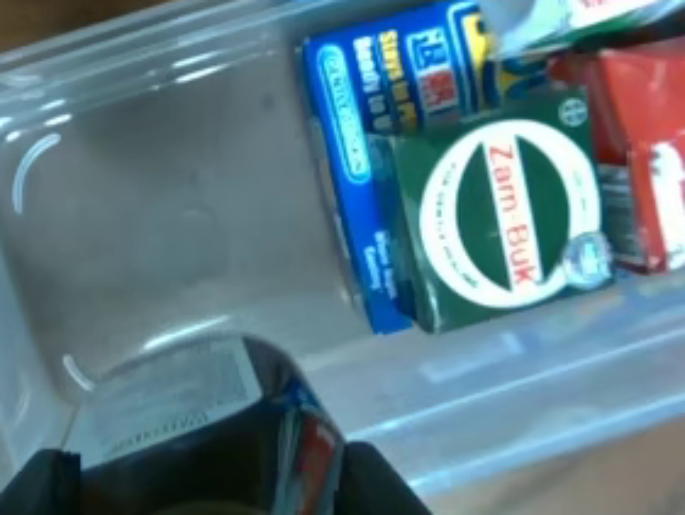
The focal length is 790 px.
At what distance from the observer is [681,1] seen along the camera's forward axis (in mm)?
238

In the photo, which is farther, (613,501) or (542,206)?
(613,501)

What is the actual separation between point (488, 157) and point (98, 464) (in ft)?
0.576

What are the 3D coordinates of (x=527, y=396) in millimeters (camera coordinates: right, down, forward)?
(66, 51, 319)

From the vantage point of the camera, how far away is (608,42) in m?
0.252

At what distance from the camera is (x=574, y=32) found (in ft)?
0.759

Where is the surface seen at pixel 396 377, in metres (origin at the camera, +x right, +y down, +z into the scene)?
(0.018, 0.044, 0.306)

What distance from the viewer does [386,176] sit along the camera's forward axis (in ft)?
0.818

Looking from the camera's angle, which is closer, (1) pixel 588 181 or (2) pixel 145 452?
(2) pixel 145 452

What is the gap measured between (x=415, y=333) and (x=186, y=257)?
89 millimetres

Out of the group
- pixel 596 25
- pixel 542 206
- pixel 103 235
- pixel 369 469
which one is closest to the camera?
pixel 369 469

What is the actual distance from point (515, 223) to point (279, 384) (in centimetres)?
15.6

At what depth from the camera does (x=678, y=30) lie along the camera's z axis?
25.7 centimetres

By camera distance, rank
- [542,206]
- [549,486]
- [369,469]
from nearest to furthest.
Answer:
[369,469], [542,206], [549,486]

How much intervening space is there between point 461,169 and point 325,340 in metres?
0.091

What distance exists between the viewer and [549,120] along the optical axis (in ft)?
0.810

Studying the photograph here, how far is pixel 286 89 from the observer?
0.931 ft

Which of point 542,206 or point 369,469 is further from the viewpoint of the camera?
point 542,206

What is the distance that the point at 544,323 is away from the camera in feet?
1.036

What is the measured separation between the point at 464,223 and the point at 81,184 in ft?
0.430

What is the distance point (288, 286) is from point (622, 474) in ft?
0.486

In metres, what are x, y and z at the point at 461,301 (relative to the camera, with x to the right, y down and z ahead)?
(0.034, 0.013, 0.249)

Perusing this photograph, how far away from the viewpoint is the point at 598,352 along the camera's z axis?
0.323 metres
